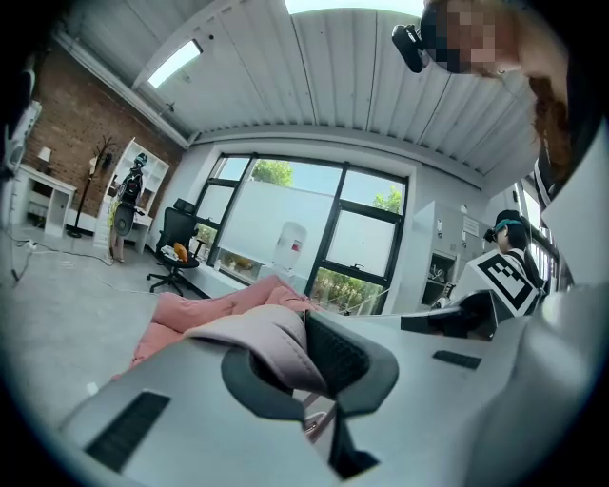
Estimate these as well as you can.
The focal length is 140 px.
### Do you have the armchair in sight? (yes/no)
yes

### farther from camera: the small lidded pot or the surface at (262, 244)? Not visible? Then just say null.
null

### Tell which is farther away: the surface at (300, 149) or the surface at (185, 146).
the surface at (185, 146)

